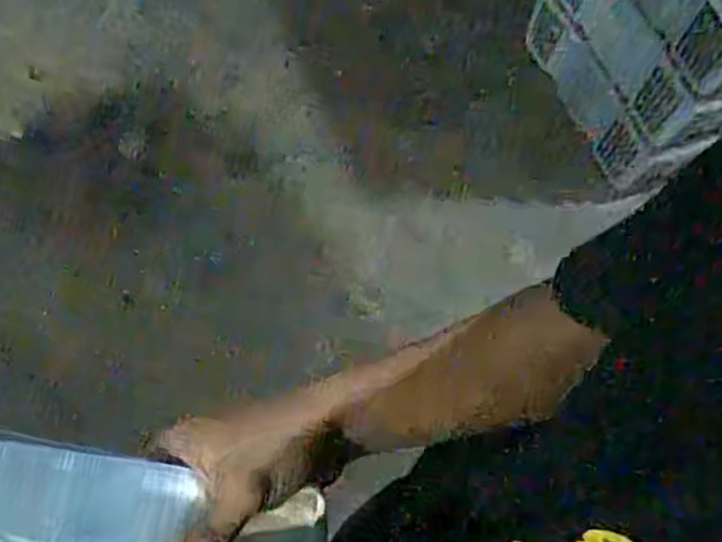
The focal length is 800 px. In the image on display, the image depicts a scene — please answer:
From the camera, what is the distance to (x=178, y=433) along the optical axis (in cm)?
39.6

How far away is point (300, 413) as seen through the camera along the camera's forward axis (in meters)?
0.405

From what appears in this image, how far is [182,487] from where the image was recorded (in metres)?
0.376

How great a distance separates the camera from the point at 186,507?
37.1 cm

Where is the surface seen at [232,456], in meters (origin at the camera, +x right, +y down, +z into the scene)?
(-0.064, 0.092, 0.385)

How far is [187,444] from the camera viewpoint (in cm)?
39.2

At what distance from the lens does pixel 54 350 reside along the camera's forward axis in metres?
0.663

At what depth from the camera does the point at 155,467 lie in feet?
1.237

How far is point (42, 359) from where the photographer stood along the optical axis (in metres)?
0.666

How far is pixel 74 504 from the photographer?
36.0 centimetres
